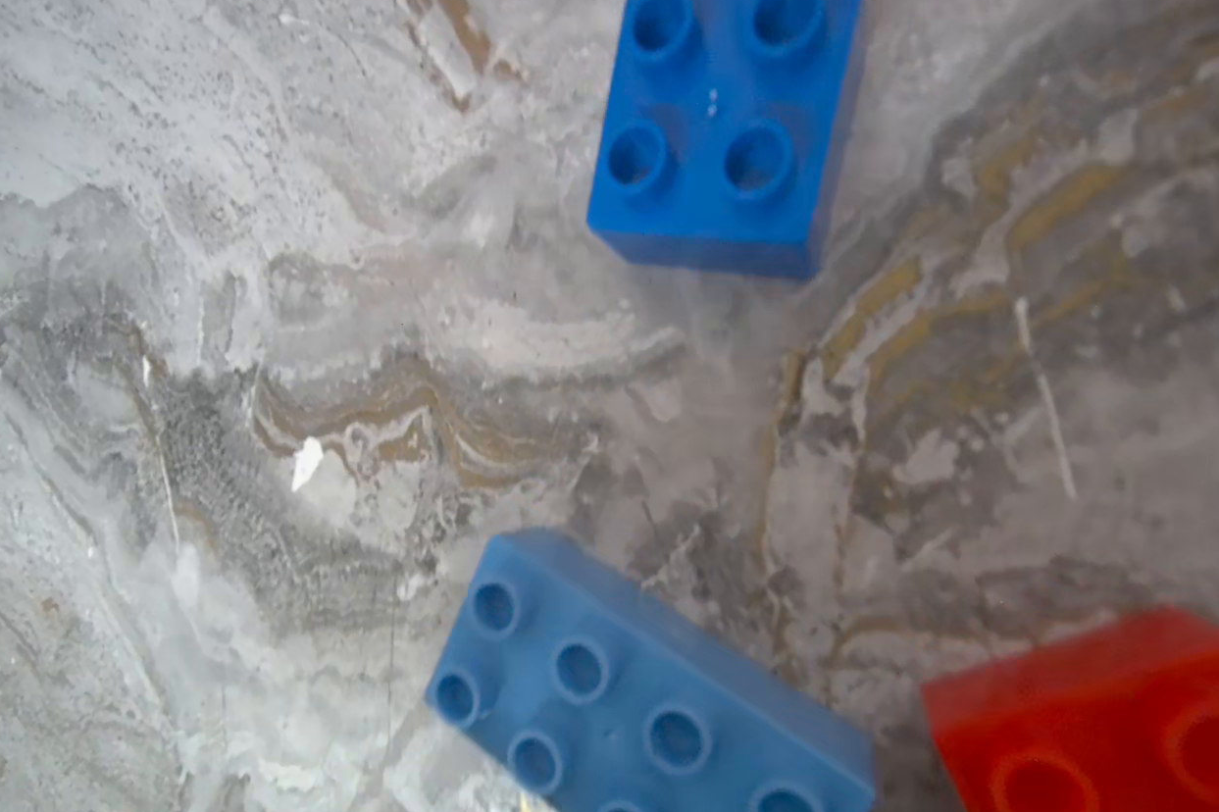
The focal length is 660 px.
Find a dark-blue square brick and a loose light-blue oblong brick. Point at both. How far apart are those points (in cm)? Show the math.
Dark-blue square brick: at (727, 117), depth ≈ 8.8 cm
Loose light-blue oblong brick: at (643, 748), depth ≈ 9.6 cm
Offset in the image plane ≈ 8.2 cm
Depth offset = 9.6 − 8.8 = 0.8 cm
Straight-line distance = √(offset in the image plane² + depth offset²) = √(8.2² + 0.8²) = 8.2 cm
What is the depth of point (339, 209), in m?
0.144
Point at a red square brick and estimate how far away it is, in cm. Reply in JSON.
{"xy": [1166, 808], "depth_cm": 7.1}
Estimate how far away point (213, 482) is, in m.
0.166
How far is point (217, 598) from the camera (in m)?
0.167
